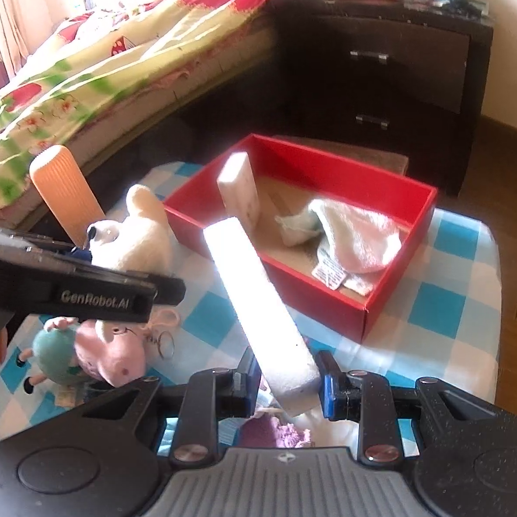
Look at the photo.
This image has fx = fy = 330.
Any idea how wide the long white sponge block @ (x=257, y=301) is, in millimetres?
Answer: 18 millimetres
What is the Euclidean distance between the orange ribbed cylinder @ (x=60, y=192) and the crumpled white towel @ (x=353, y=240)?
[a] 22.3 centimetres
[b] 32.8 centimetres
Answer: [b] 32.8 centimetres
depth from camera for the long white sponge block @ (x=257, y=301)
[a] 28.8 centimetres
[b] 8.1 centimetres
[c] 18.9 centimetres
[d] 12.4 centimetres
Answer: [d] 12.4 centimetres
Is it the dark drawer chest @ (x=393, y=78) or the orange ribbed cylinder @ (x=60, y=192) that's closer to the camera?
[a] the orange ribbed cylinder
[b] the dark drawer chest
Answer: [a] the orange ribbed cylinder
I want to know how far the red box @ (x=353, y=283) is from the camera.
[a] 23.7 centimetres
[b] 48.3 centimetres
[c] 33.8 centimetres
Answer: [c] 33.8 centimetres
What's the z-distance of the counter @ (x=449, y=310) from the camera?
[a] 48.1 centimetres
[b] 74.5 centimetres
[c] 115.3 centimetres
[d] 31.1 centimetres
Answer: [d] 31.1 centimetres
